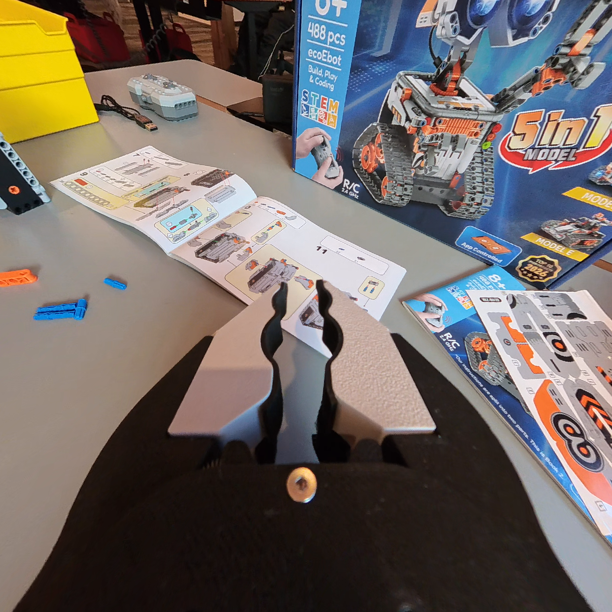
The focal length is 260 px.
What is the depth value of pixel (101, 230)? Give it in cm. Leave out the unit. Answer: 24.1
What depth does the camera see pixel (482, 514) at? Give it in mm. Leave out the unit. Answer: 49
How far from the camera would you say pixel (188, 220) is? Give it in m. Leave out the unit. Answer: 0.245
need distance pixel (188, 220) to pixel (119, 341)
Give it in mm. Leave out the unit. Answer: 127
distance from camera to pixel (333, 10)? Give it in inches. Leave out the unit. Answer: 8.3
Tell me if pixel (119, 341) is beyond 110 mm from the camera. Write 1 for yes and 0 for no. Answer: 1
